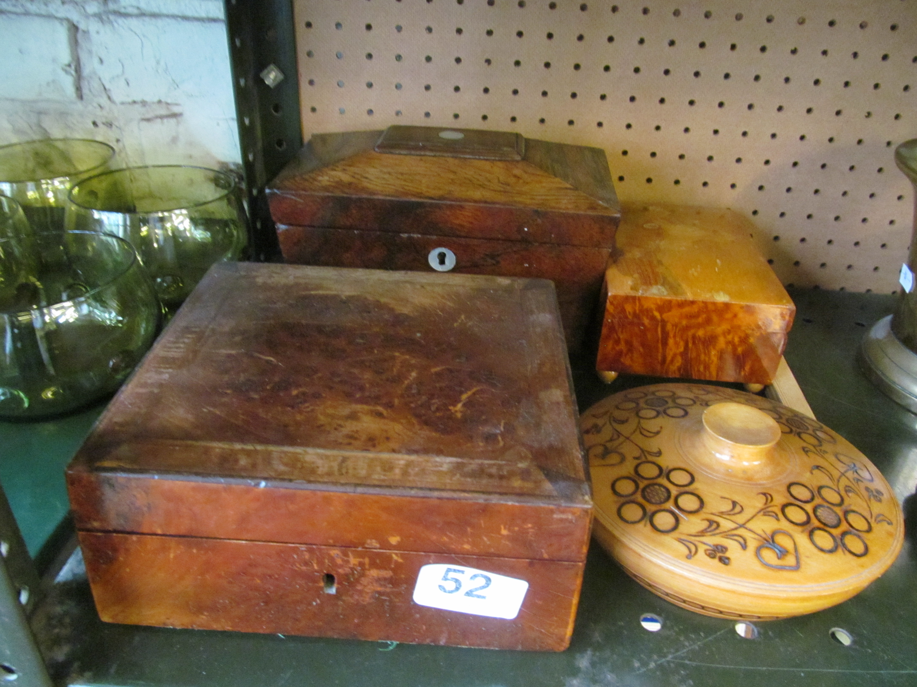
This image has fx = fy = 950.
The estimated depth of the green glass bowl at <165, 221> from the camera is 67.0cm.
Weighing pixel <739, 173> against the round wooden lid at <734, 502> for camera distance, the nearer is the round wooden lid at <734, 502>.
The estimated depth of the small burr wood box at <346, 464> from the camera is 44.6cm.
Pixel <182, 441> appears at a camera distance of 45.4cm.
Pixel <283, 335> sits 53.9cm from the camera.
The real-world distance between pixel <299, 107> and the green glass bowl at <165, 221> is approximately 14.5cm.
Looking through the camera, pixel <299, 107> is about 73.9cm away.
